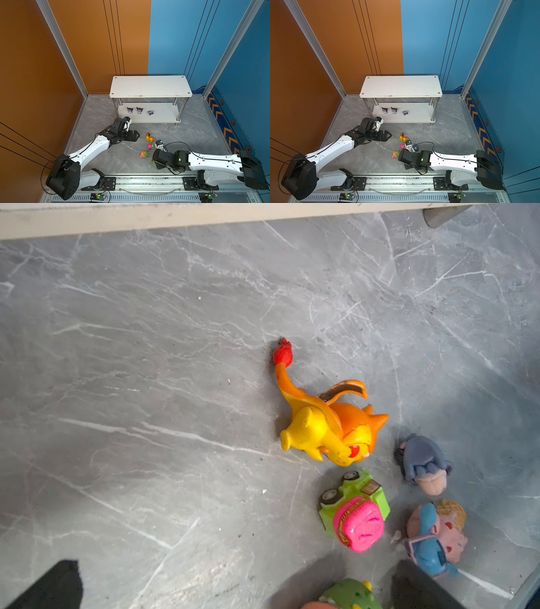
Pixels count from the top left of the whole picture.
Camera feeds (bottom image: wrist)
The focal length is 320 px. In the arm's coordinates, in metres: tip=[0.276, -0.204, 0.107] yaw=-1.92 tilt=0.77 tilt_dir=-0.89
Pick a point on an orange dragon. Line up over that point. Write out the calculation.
Orange dragon: at (329, 426)
Where the gripper would land: (161, 520)
Gap right in the image ≈ 0.090 m
Gap up in the image ≈ 0.049 m
Image right, in the arm's axes = (cos(yaw), sin(yaw)) = (cos(-1.92), sin(-1.92)) = (-0.342, -0.940)
Image up, in the arm's axes = (-sin(yaw), cos(yaw)) = (0.940, -0.342)
Move = gap right * image right + gap up * image up = 0.090 * (-0.342, -0.940) + 0.049 * (0.940, -0.342) = (0.015, -0.101) m
Target = tip + move = (0.276, -0.204) + (0.015, -0.101) = (0.291, -0.305) m
Distance to move = sqrt(0.015^2 + (-0.101)^2) = 0.102 m
Already lined up (within 0.02 m)? 0.102 >= 0.02, so no
